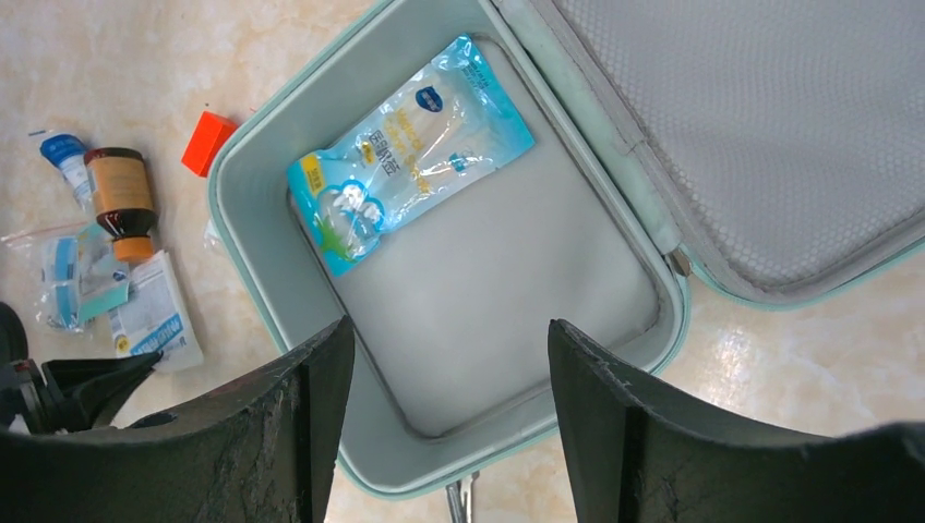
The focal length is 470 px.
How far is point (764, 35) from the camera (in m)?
0.224
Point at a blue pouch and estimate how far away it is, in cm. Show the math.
Location: (410, 148)
Edges: (303, 221), (502, 88)
Apparent span = √((502 - 303)² + (221 - 88)²) = 239 px
Physical span ≈ 17.4 cm
Distance = focal length × physical span / apparent span = 470 × 17.4 / 239 = 34.2 cm
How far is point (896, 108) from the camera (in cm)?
21.8
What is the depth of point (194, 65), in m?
0.428
